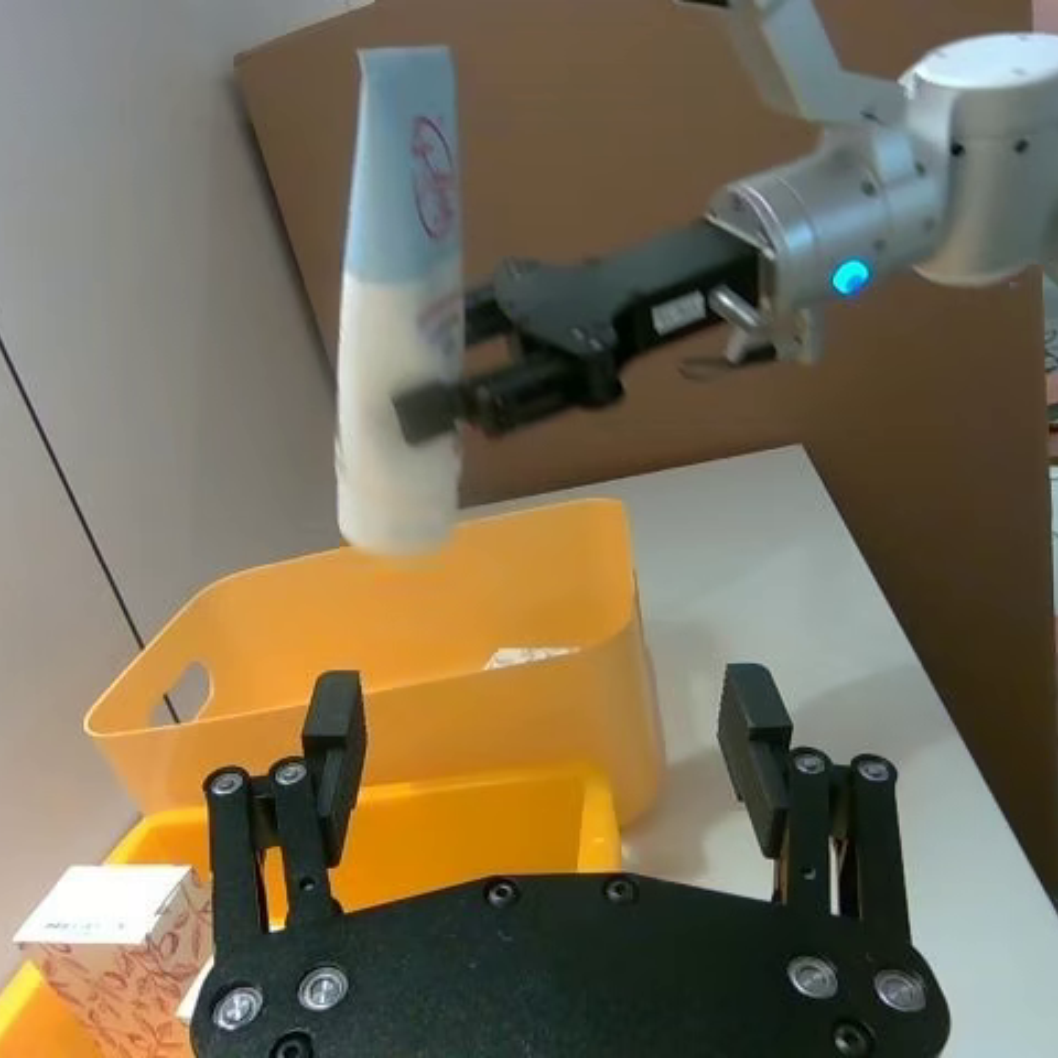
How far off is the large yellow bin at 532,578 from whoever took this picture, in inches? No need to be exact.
23 inches
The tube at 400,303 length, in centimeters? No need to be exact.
17 centimeters
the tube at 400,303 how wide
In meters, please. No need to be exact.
0.04 meters
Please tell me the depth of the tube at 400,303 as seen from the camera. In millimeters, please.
284 millimeters
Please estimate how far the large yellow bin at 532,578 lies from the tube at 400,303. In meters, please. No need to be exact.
0.32 meters
